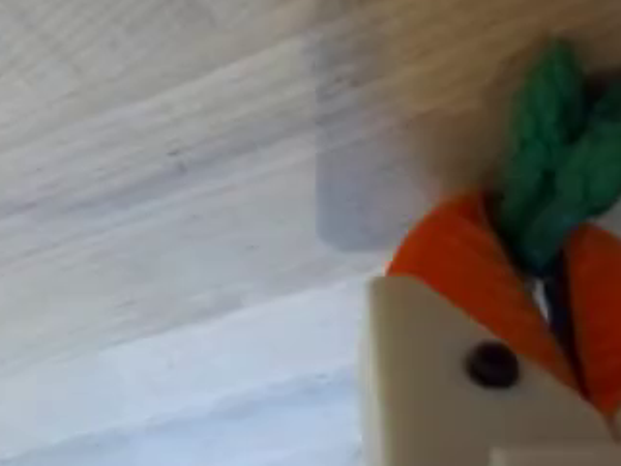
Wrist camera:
Please compute the straight-line distance between the spot at pixel (x=24, y=97) and the spot at pixel (x=37, y=68). Use centimeters.
Answer: 1.0 centimetres
Please compute the straight-line distance between the spot at pixel (x=438, y=26) and the spot at pixel (x=45, y=333).
Options: 16.9 centimetres | 68.4 centimetres | 34.0 centimetres
Answer: 16.9 centimetres
Please compute the straight-line distance between the spot at pixel (x=188, y=321) and the spot at pixel (x=250, y=399).
Options: 5.3 centimetres | 3.2 centimetres
Answer: 5.3 centimetres
Farther one, the spot at pixel (x=24, y=97) or the spot at pixel (x=45, y=333)?
Options: the spot at pixel (x=24, y=97) | the spot at pixel (x=45, y=333)
Answer: the spot at pixel (x=45, y=333)
Seen from the camera, which is farther off, the spot at pixel (x=250, y=399) or the spot at pixel (x=438, y=26)?
Options: the spot at pixel (x=250, y=399) | the spot at pixel (x=438, y=26)
Answer: the spot at pixel (x=250, y=399)
Say whether the spot at pixel (x=37, y=68) is located less than 9 centimetres from the camera that shot this.
Options: Yes | No
Answer: No
Going by depth from the camera, is the spot at pixel (x=188, y=321) the nearer one relative to the spot at pixel (x=337, y=35)?
Options: Yes | No
Answer: No
